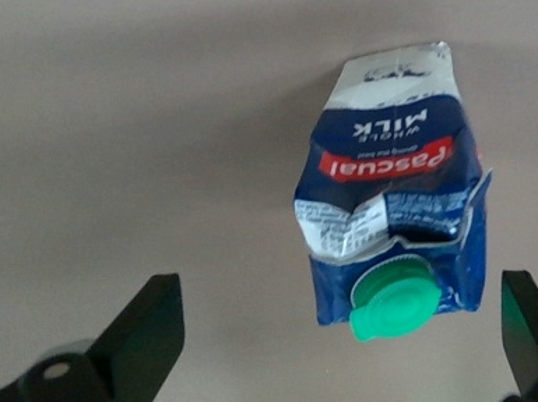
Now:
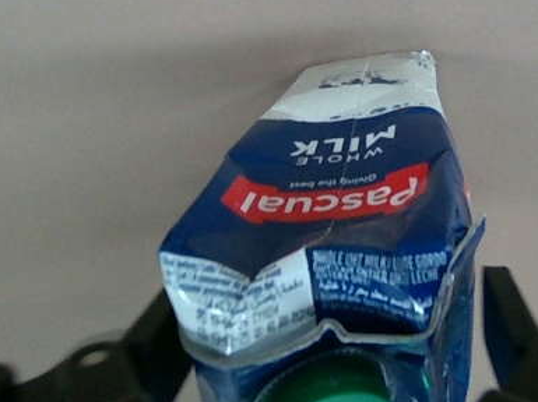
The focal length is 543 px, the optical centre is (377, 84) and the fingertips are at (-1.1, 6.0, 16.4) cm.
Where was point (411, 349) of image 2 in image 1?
[447, 250]
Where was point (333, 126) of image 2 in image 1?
[380, 111]
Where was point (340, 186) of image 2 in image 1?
[392, 155]
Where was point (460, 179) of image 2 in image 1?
[474, 146]
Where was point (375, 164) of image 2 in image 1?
[414, 138]
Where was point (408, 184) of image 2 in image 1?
[439, 151]
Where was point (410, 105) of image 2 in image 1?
[435, 93]
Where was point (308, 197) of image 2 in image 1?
[372, 163]
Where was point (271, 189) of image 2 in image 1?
[346, 159]
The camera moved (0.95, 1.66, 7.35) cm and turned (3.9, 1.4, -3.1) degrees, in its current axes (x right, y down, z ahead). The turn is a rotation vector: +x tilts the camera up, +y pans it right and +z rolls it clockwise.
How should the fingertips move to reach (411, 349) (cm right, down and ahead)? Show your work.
In image 1: (447, 250)
Lens distortion: small
With the camera's turn undone = (447, 250) rotated by (-3.9, -1.4, 3.1) degrees = (425, 294)
Shift in y = 294 − 349 = -55 px
Pixels from centre = 294 − 84 = 210 px
Depth = (focal length × move down − pixels from centre × move ahead) ÷ shift = (543 × 1.66 − 210 × 7.35) ÷ (-55) = (901.38 − 1543.5) ÷ (-55) = -642.12 ÷ (-55) = 11.7 cm
Right of the camera = (x − centre x) × depth ÷ focal length = (411 − 377) × 11.7 ÷ 543 = 0.7 cm
Down from the camera = (y − centre y) × depth ÷ focal length = (349 − 84) × 11.7 ÷ 543 = 5.7 cm
Offset = (right, down, depth) − fingertips = (0.7, 5.7, 11.7) − (-1.1, 6.0, 16.4) = (1.8, -0.3, -4.7) cm
Would the fingertips close on that exact spot? maybe
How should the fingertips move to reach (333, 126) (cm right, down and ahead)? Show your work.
In image 1: (380, 111)
Lens distortion: small
With the camera's turn undone = (380, 111) rotated by (-3.9, -1.4, 3.1) degrees = (364, 148)
Shift in x = 364 − 333 = 31 px
Pixels from centre = 364 − 377 = -13 px
Depth = (focal length × move right − pixels from centre × move ahead) ÷ shift = (543 × 0.95 − (-13) × 7.35) ÷ 31 = (515.85 − (-95.55)) ÷ 31 = 611.4 ÷ 31 = 19.7 cm
Right of the camera = (x − centre x) × depth ÷ focal length = (333 − 377) × 19.7 ÷ 543 = -1.6 cm
Down from the camera = (y − centre y) × depth ÷ focal length = (126 − 84) × 19.7 ÷ 543 = 1.5 cm
Offset = (right, down, depth) − fingertips = (-1.6, 1.5, 19.7) − (-1.1, 6.0, 16.4) = (-0.5, -4.5, 3.3) cm
Would the fingertips close on that exact spot? no
